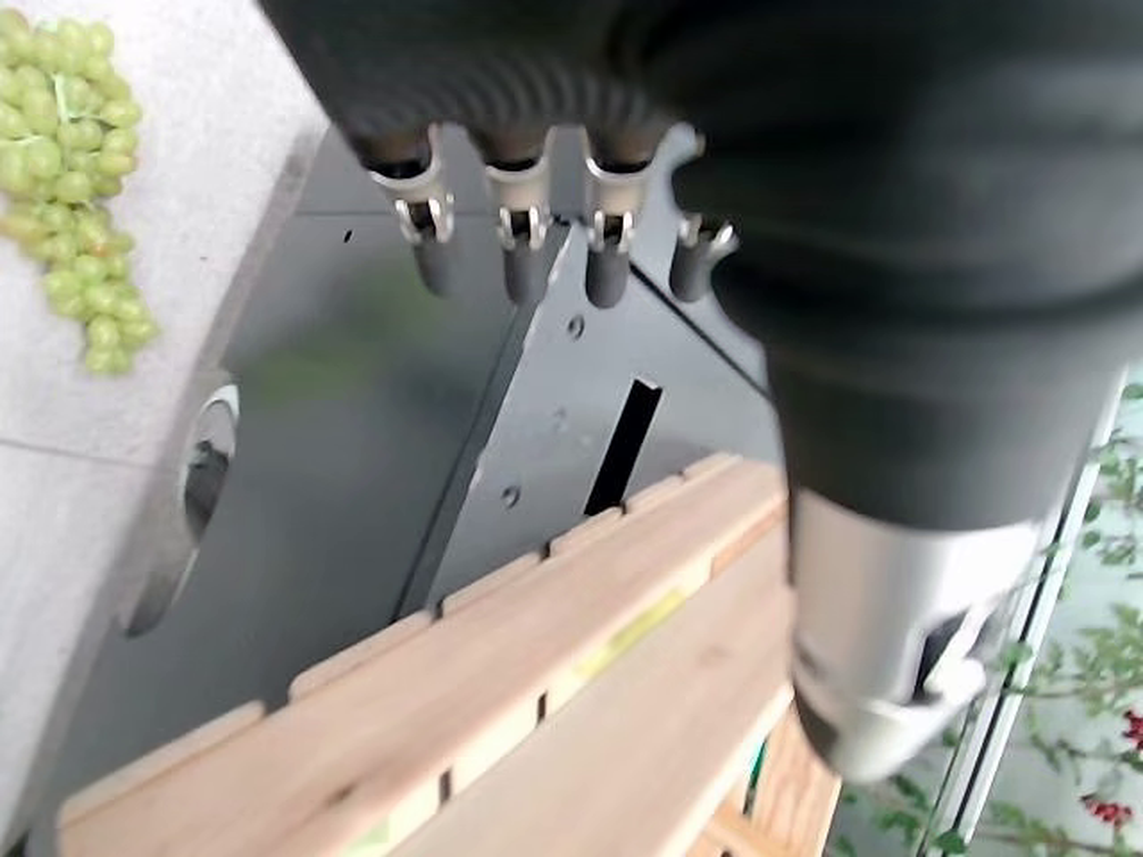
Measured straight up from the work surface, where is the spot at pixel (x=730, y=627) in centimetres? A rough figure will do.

It's 56 cm up.

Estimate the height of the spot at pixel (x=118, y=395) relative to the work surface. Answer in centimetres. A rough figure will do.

It's 0 cm up.

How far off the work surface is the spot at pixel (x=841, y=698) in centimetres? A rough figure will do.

It's 62 cm up.

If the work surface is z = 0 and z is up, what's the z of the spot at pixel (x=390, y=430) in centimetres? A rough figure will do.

It's 37 cm up.

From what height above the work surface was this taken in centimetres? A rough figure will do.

The camera is at 64 cm.

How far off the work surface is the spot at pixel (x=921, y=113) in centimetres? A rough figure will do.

It's 63 cm up.

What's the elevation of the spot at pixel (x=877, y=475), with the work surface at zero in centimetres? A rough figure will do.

It's 62 cm up.

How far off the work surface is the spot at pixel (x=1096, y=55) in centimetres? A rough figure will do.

Its height is 64 cm.

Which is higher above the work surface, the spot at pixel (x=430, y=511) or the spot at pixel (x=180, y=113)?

It's the spot at pixel (x=430, y=511).

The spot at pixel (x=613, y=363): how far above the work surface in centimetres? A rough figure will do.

It's 46 cm up.

